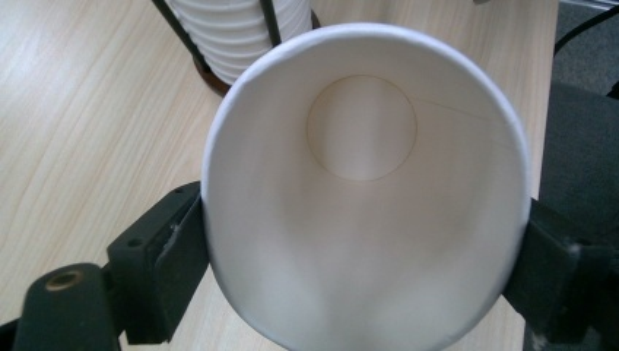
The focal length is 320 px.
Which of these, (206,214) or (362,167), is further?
(362,167)

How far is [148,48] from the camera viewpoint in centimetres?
27.1

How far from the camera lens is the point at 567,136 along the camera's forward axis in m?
0.32

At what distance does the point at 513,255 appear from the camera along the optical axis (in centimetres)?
7.6

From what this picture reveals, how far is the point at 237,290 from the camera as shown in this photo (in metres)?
0.09

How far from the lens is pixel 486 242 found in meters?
0.08

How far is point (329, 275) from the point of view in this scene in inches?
4.00

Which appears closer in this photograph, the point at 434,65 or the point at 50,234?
the point at 434,65

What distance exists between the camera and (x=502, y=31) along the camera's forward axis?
276 millimetres

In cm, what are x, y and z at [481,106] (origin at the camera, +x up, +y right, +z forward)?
(1.7, 4.1, 7.5)

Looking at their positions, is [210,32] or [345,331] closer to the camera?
[345,331]

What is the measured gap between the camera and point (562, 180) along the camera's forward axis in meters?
0.32

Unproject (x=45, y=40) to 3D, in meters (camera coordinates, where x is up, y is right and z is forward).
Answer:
(0.118, -0.230, 0.274)

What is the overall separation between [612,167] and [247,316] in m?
0.38

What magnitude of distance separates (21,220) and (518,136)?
30.5 centimetres

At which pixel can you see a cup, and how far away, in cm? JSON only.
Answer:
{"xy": [365, 190], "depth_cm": 14.5}

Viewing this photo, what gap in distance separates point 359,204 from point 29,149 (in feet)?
0.87

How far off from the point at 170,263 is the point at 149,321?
0.45 inches
